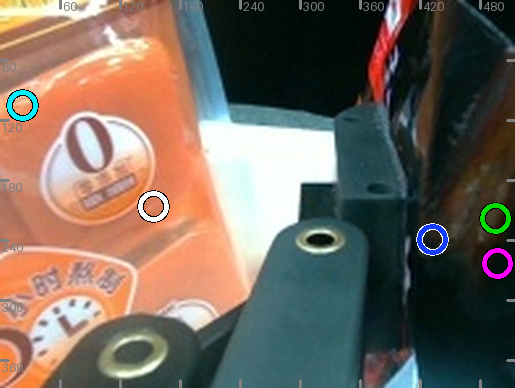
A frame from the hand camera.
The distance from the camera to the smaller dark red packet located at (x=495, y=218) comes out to 2.4 inches.
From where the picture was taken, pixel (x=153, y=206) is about 8.0 inches away.
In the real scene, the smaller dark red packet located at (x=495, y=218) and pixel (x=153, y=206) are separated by 6.1 inches, point to point.
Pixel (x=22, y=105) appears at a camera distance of 6.6 inches.
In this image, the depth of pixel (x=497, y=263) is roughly 2.4 inches.
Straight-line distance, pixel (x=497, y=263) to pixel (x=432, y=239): 0.6 inches.
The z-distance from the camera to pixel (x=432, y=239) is 3.0 inches.
